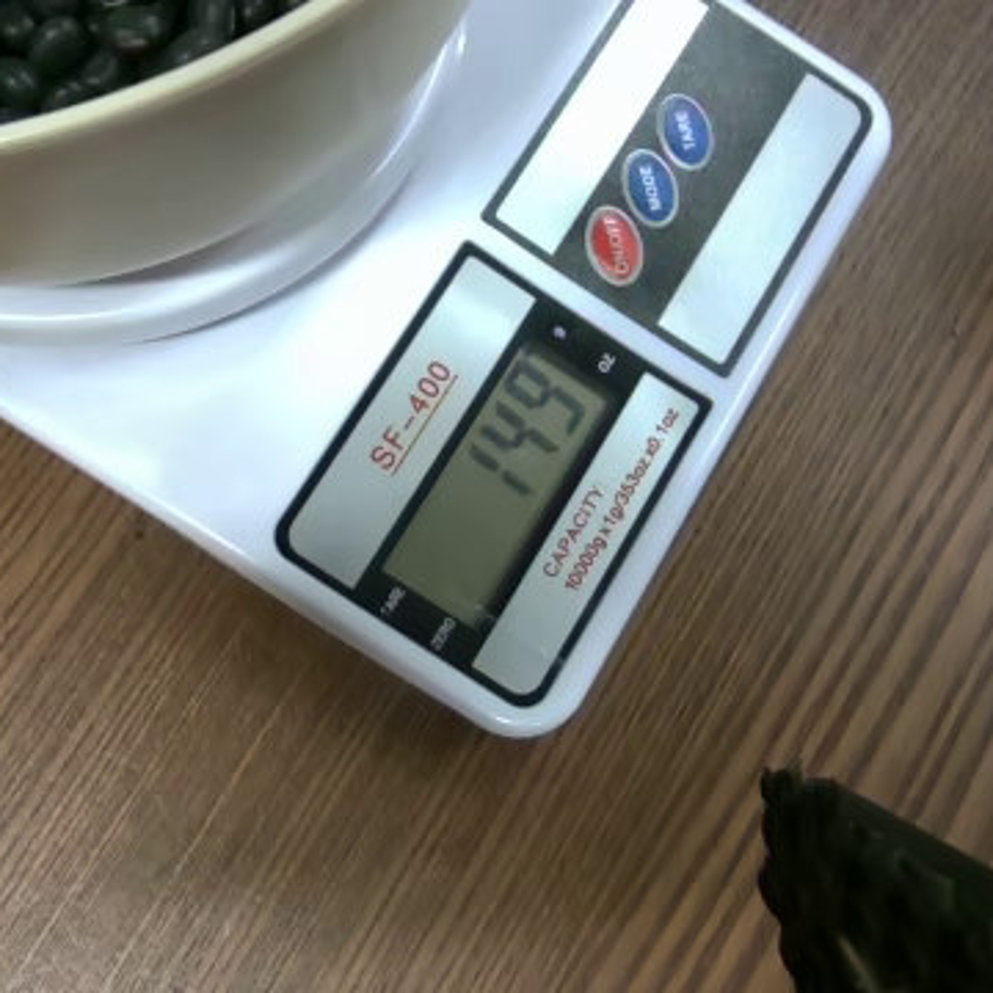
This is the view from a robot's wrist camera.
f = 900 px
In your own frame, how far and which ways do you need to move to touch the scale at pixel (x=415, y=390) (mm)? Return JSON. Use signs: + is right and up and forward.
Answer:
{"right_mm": 9, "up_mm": 18, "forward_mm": 84}
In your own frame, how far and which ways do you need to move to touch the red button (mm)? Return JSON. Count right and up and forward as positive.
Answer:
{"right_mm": 48, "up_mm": 42, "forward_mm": 105}
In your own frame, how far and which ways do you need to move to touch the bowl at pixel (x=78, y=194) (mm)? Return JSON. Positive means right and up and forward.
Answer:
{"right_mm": -30, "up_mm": 59, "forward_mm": 29}
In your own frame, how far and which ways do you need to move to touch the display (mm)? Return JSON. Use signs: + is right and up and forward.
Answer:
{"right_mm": 29, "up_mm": 10, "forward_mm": 81}
